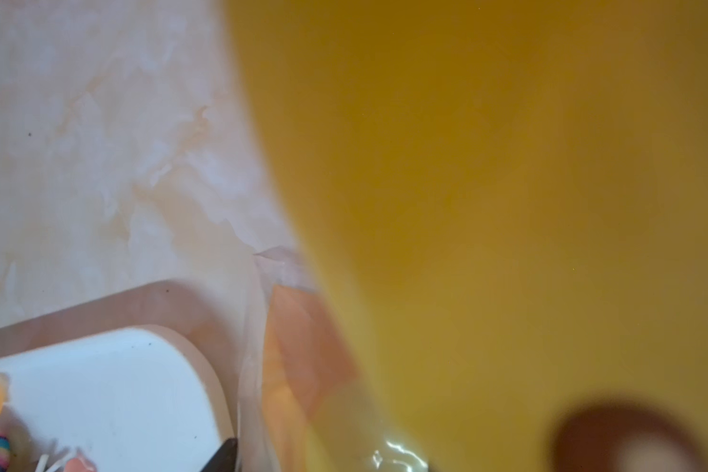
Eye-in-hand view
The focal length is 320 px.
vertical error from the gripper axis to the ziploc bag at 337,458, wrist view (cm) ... down: 1
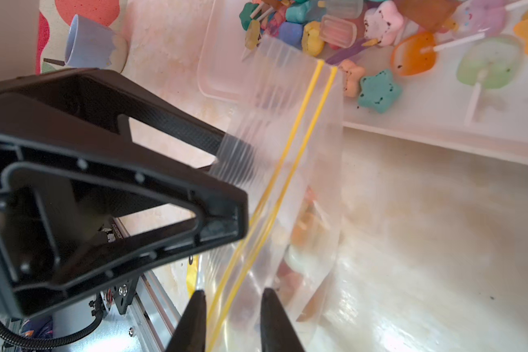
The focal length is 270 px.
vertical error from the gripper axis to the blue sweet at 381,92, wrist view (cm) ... up: 4
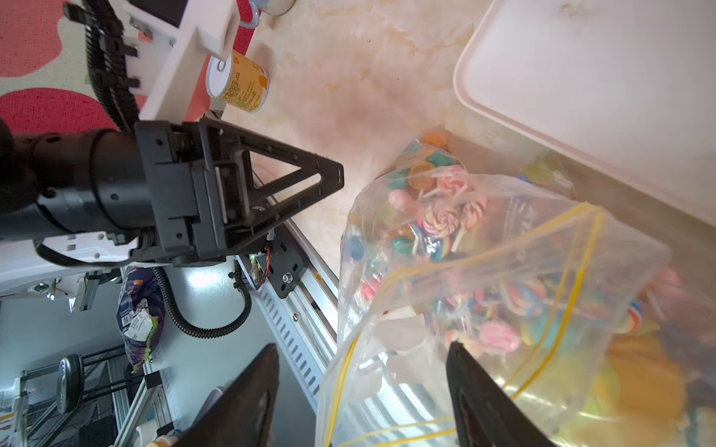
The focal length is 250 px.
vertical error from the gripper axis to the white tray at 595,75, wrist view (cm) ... up: 9
